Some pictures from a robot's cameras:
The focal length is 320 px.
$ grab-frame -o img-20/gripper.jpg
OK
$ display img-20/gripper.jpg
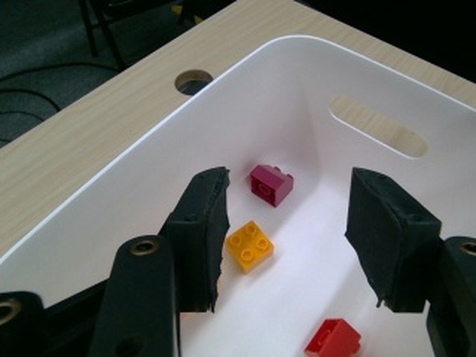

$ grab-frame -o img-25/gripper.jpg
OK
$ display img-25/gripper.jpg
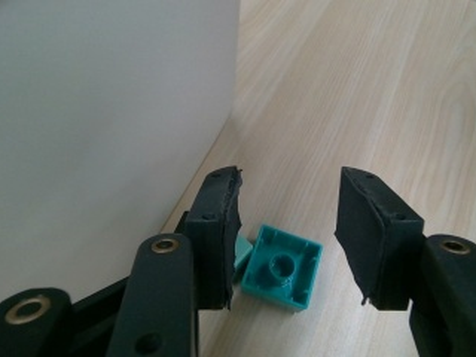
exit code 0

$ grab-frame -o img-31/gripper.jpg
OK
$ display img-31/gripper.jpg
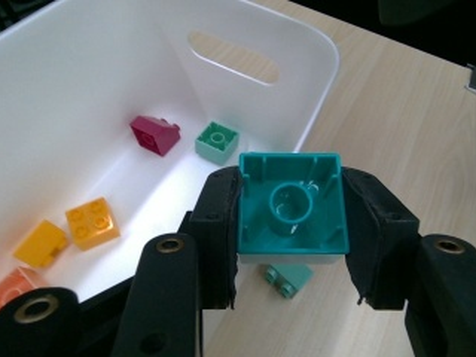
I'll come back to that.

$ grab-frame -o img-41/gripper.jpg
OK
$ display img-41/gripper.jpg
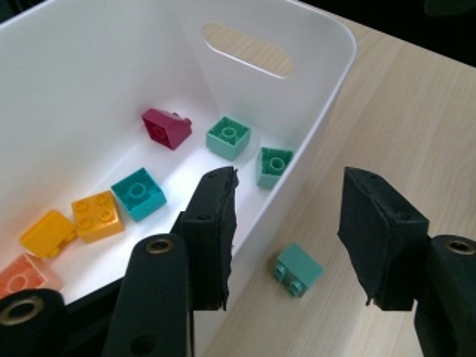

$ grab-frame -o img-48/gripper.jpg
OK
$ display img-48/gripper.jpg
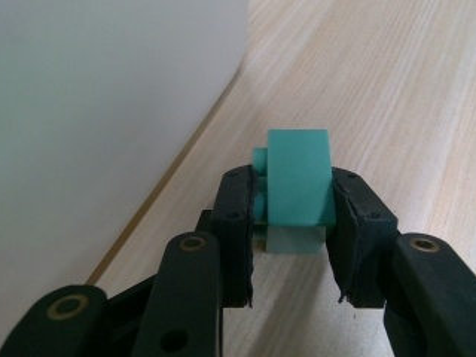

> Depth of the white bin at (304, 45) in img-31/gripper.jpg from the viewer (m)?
0.217 m
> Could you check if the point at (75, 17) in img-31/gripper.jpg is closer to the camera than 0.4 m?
yep
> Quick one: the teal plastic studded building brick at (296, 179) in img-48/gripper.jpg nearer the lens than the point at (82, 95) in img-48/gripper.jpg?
nope
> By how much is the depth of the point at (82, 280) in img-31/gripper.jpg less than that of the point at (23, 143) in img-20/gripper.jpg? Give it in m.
0.105 m
